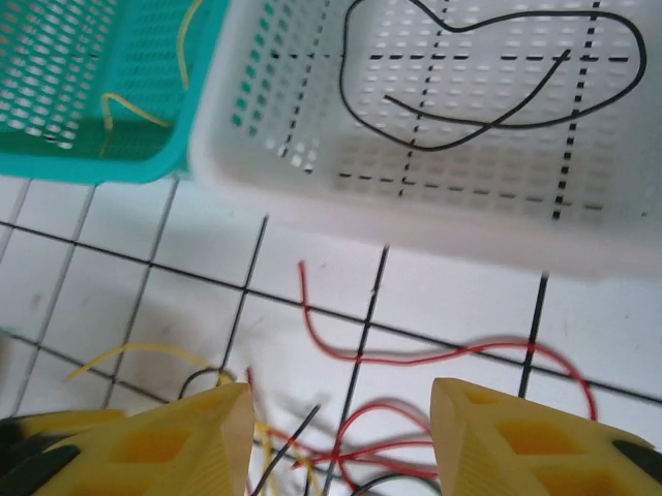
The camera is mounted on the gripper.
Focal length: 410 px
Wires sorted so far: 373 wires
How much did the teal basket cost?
The photo gives no way to tell what the teal basket cost.

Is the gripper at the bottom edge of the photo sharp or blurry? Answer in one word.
Blurry

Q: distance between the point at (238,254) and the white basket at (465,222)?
20.3 cm

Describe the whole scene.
A white perforated basket and a teal one sit side by side on a white surface marked with a grid of black lines. A black wire lies in the white basket and yellow pieces lie in the teal one, while red, yellow and black wires are scattered on the surface below. Yellow gripper fingers reach in from the bottom edge.

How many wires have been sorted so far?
So far, 373 wires have been sorted.

